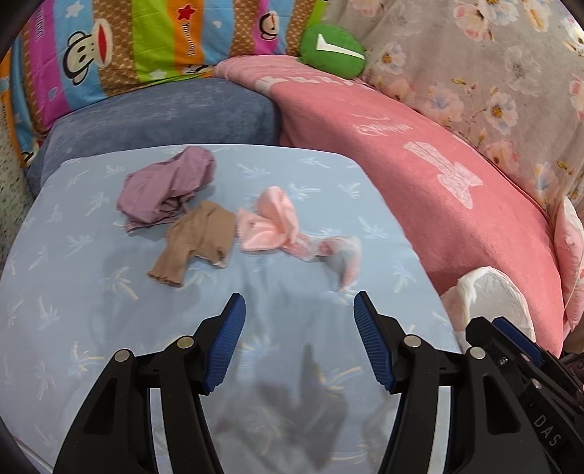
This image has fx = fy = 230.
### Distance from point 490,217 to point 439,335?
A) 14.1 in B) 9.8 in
A)

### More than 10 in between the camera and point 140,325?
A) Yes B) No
B)

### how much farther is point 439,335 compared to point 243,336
1.3 in

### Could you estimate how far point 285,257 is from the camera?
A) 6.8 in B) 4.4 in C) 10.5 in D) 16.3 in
C)

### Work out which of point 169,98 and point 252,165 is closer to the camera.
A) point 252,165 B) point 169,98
A)

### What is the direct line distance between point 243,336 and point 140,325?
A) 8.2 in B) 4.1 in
B)

